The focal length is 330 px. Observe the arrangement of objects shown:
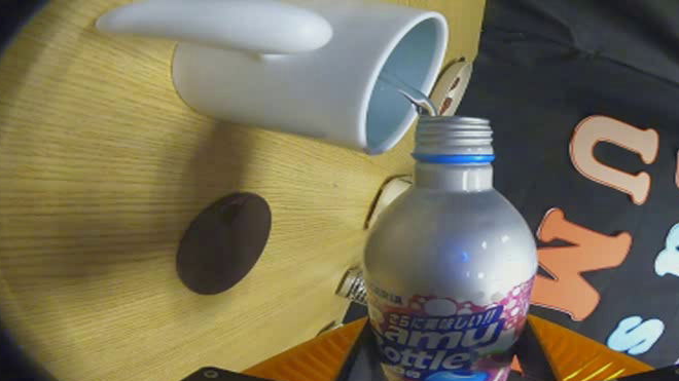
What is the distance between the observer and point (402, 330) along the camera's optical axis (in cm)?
10.7

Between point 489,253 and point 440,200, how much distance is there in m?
0.025

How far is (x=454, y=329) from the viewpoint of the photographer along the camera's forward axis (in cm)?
9.8

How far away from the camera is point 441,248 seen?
0.096 m

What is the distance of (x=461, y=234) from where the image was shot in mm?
96

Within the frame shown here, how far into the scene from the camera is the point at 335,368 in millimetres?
102

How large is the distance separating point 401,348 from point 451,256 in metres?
0.050

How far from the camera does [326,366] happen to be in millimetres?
103

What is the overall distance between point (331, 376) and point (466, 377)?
0.055 metres

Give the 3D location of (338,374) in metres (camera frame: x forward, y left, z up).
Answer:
(0.098, 0.005, -0.071)

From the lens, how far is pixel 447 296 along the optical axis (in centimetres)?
9.5

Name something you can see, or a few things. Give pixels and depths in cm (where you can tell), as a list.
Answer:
- bottle (450, 282): 9.4 cm
- coaster (223, 243)
- table (79, 179)

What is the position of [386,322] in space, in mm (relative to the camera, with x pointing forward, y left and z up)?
(112, -14, -56)

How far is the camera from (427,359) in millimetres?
106
